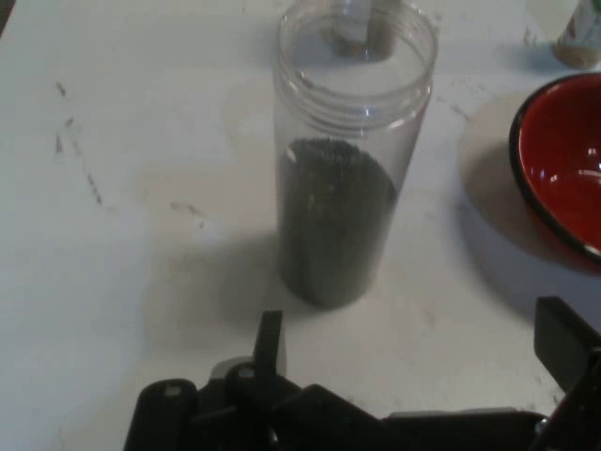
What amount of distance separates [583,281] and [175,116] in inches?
11.83

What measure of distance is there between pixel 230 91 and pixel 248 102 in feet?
0.06

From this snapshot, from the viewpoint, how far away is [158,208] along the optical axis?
378mm

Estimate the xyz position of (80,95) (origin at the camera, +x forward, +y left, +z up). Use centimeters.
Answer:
(42.7, 16.6, 9.6)

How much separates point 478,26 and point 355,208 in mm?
317

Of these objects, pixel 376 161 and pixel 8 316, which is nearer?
pixel 376 161

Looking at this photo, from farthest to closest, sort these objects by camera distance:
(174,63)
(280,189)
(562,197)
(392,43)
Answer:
(174,63)
(562,197)
(280,189)
(392,43)

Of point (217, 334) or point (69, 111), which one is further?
point (69, 111)

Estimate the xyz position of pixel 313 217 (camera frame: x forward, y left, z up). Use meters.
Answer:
(0.258, -0.005, 0.003)

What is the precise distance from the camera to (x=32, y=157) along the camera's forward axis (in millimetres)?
394

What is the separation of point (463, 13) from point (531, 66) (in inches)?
3.03

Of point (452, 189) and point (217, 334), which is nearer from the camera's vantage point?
point (217, 334)

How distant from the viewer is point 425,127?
0.43 m

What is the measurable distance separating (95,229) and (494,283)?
255 millimetres

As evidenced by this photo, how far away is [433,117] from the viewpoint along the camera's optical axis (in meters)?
0.43

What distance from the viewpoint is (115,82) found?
436mm

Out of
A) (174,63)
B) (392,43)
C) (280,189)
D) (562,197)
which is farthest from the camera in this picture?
(174,63)

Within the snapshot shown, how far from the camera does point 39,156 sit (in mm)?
396

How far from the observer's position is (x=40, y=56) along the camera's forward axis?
0.45 meters

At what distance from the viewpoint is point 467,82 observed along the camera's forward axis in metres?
0.45

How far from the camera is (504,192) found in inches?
15.61

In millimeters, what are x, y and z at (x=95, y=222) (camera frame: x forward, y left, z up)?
(370, 134, 1)

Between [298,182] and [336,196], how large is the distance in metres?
0.02
